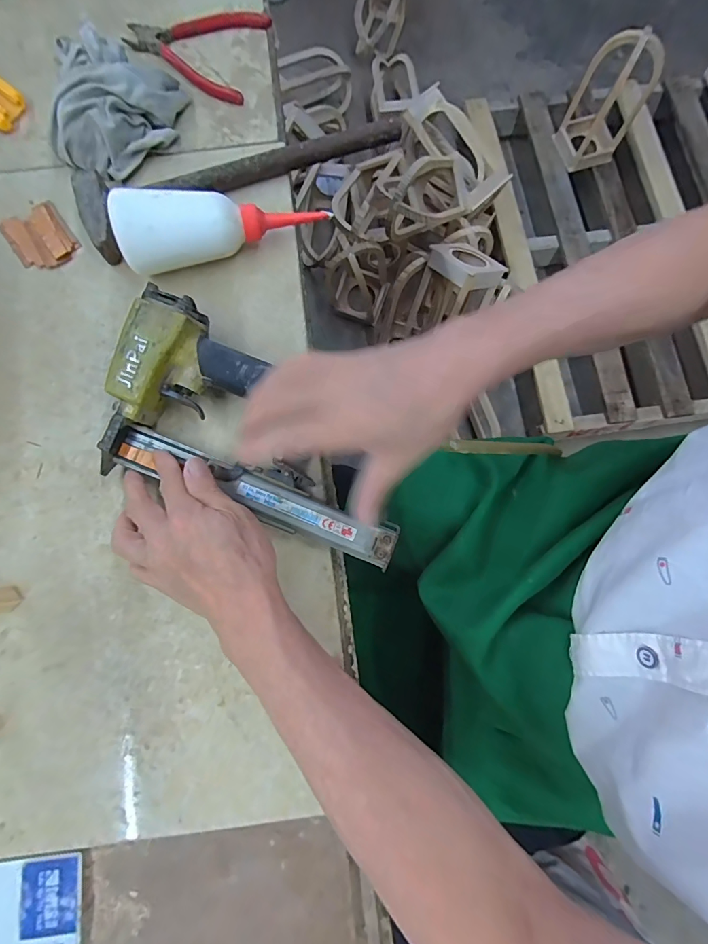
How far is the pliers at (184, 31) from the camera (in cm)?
43.1
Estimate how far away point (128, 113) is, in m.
0.368
